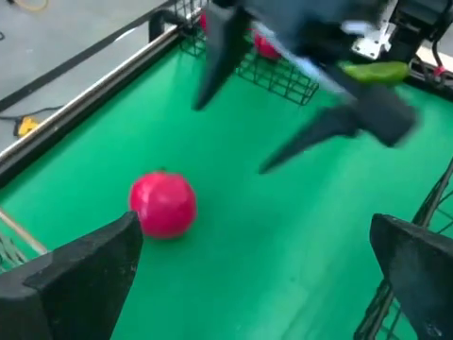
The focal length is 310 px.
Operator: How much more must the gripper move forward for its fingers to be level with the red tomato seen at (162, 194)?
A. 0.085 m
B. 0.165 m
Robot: B. 0.165 m
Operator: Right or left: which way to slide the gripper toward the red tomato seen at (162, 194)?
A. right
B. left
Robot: B. left
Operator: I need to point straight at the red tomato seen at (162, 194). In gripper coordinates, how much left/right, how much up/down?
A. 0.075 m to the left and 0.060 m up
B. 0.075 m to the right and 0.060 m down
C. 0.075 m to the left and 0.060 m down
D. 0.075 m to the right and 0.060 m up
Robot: C. 0.075 m to the left and 0.060 m down
